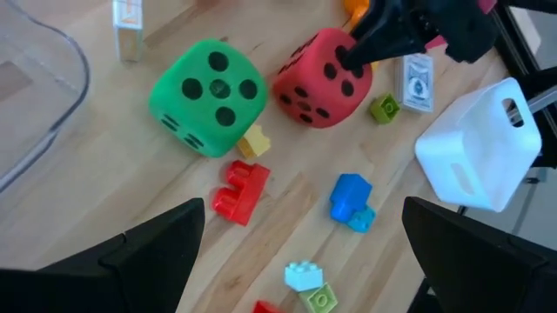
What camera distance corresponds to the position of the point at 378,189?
40.5 cm

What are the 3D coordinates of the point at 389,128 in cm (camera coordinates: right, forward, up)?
(16.3, 42.3, 4.7)

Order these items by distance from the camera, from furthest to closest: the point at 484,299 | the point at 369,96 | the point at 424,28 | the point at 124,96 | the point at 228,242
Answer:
1. the point at 369,96
2. the point at 228,242
3. the point at 124,96
4. the point at 424,28
5. the point at 484,299

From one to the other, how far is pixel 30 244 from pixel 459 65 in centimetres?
65.8

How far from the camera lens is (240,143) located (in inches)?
11.86

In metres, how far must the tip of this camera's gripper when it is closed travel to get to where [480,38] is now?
0.200

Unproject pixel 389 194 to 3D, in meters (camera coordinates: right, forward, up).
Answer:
(0.160, 0.414, -0.052)

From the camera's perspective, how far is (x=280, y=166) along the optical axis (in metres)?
0.338

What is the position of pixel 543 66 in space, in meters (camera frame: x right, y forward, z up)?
(0.605, 0.643, 0.214)

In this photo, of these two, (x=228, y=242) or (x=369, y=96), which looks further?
(x=369, y=96)

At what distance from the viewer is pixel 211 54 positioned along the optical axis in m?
0.229

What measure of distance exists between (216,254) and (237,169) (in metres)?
0.093

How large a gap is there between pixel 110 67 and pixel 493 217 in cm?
252.7

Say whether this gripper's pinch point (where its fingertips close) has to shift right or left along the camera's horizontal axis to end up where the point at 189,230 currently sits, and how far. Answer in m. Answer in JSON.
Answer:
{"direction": "left", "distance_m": 0.040}

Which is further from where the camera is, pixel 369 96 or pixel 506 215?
pixel 506 215

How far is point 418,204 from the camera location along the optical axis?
9.7 centimetres

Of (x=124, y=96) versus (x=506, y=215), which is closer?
(x=124, y=96)

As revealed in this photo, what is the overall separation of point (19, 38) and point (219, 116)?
0.185m

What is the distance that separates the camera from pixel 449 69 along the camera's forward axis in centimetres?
50.3

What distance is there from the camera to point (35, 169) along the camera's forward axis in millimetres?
235

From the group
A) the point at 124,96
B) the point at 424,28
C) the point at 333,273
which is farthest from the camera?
the point at 333,273

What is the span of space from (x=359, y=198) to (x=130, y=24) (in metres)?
0.293

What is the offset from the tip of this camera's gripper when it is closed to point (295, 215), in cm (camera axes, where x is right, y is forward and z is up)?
(0.8, 23.3, -4.9)

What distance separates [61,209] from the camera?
241mm

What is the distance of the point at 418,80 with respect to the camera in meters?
0.436

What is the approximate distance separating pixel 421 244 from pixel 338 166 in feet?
0.933

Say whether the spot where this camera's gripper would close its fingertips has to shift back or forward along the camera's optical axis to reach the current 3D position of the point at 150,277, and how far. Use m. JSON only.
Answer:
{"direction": "back", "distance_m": 0.039}
